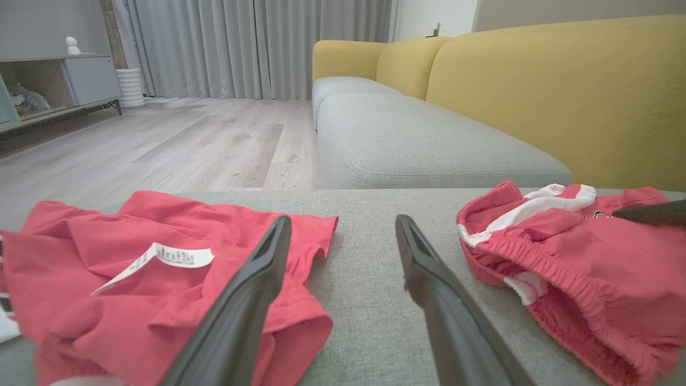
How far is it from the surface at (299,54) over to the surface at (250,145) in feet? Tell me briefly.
6.9 feet
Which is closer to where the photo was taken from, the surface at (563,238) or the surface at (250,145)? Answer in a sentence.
The surface at (563,238) is nearer.
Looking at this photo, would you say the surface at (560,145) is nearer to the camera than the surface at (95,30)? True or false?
True.
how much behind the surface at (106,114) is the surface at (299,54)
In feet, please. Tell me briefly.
Something like 2.9 feet.
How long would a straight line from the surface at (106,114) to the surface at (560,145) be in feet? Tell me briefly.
About 10.7 feet, straight-line.
